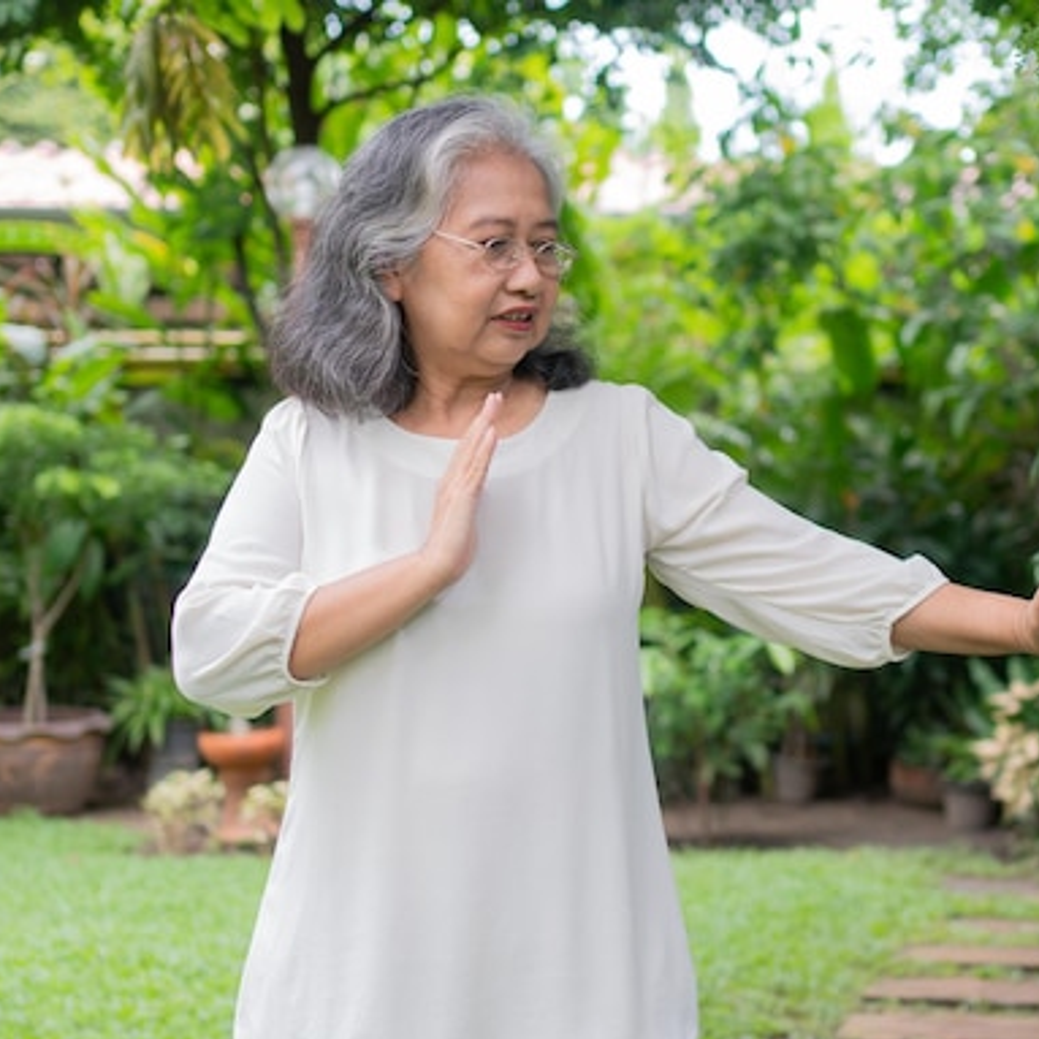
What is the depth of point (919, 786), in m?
8.17
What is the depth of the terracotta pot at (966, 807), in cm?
765.2
